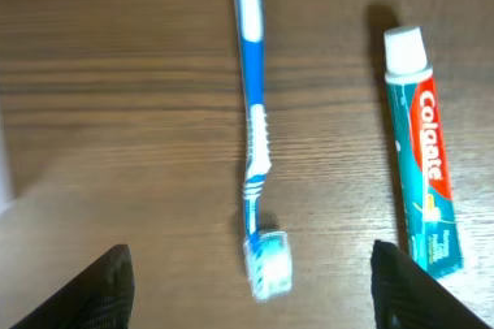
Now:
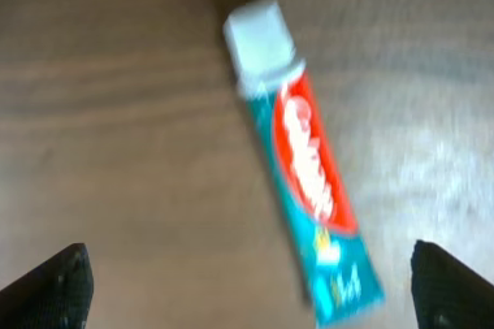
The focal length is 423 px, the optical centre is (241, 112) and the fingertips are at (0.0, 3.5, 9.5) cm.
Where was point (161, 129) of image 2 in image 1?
[317, 112]
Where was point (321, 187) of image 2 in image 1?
[434, 161]
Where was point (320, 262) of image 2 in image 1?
[425, 218]
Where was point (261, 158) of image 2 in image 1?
[389, 135]
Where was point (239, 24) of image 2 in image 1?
[396, 38]
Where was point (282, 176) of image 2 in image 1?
[410, 148]
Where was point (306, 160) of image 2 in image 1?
[426, 138]
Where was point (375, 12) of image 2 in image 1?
[475, 40]
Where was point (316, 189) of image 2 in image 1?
[430, 162]
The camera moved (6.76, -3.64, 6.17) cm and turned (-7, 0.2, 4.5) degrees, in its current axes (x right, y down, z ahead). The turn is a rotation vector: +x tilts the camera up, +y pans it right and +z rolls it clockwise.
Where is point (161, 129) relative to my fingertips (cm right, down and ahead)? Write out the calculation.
Same point in image 1: (317, 112)
Lens distortion: small
With the camera's turn undone = (317, 112) rotated by (7, -0.2, -4.5) degrees = (314, 54)
Parallax in x = 314 - 161 = 153 px
Pixels from centre = 314 - 241 = 73 px
Depth = (focal length * move right - pixels from centre * move ahead) / parallax = (423 * 6.76 - 73 * 6.17) / 153 = (2859.48 - 450.41) / 153 = 2409.07 / 153 = 15.7 cm
Right of the camera = (x - centre x) * depth / focal length = (161 - 241) * 15.7 / 423 = -3.0 cm
Down from the camera = (y - centre y) * depth / focal length = (129 - 112) * 15.7 / 423 = 0.6 cm
From the fingertips = (right, down, depth) - fingertips = (-3.0, 0.6, 15.7) - (0.0, 3.5, 9.5) = (-3.0, -2.9, 6.2) cm
Is that point where the fingertips would close? no
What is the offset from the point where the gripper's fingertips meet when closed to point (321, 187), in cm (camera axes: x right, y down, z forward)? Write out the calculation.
Same point in image 1: (434, 161)
Lens distortion: small
With the camera's turn undone = (434, 161) rotated by (7, -0.2, -4.5) degrees = (433, 94)
Parallax in x = 433 - 321 = 112 px
Pixels from centre = 433 - 241 = 192 px
Depth = (focal length * move right - pixels from centre * move ahead) / parallax = (423 * 6.76 - 192 * 6.17) / 112 = (2859.48 - 1184.64) / 112 = 1674.84 / 112 = 15.0 cm
Right of the camera = (x - centre x) * depth / focal length = (321 - 241) * 15.0 / 423 = 2.8 cm
Down from the camera = (y - centre y) * depth / focal length = (187 - 112) * 15.0 / 423 = 2.7 cm
From the fingertips = (right, down, depth) - fingertips = (2.8, 2.7, 15.0) - (0.0, 3.5, 9.5) = (2.8, -0.8, 5.5) cm
Is that point where the fingertips would close? no
